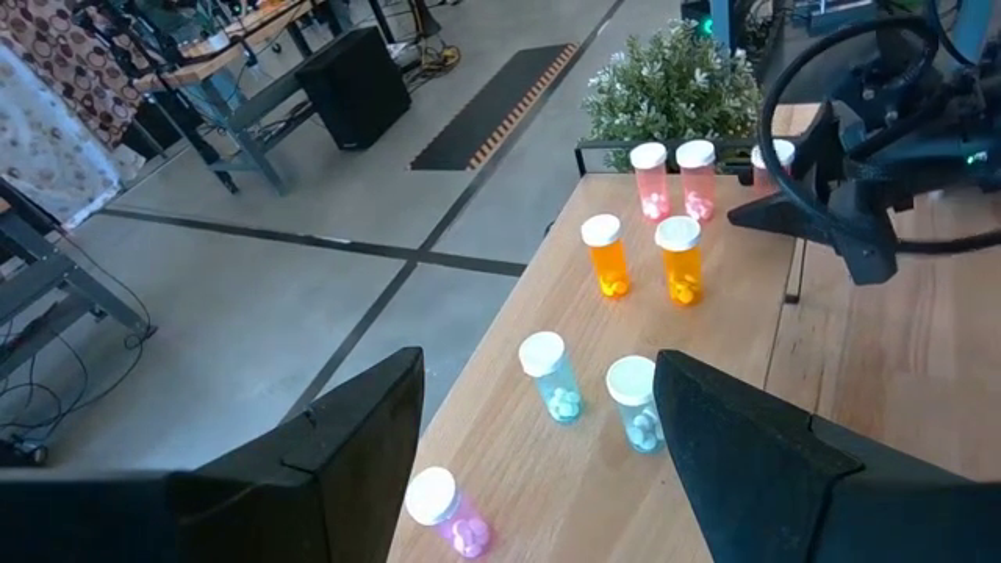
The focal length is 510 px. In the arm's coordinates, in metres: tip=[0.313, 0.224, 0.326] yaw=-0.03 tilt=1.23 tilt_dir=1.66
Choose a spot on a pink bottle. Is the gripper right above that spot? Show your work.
Pink bottle: at (446, 509)
Where the gripper would land: below the image
Gap right in the image ≈ -0.085 m
Gap up in the image ≈ 0.042 m
Image right, in the arm's axes = (cos(yaw), sin(yaw)) = (cos(-0.03), sin(-0.03)) = (1.000, -0.030)
Image up, in the arm's axes = (-sin(yaw), cos(yaw)) = (0.030, 1.000)
Move = gap right * image right + gap up * image up = -0.085 * (1.000, -0.030) + 0.042 * (0.030, 1.000) = (-0.084, 0.045) m
Target = tip + move = (0.313, 0.224) + (-0.084, 0.045) = (0.229, 0.269) m
Distance to move = sqrt((-0.084)^2 + 0.045^2) = 0.095 m
Lined up (within 0.02 m)? 0.095 >= 0.02, so no
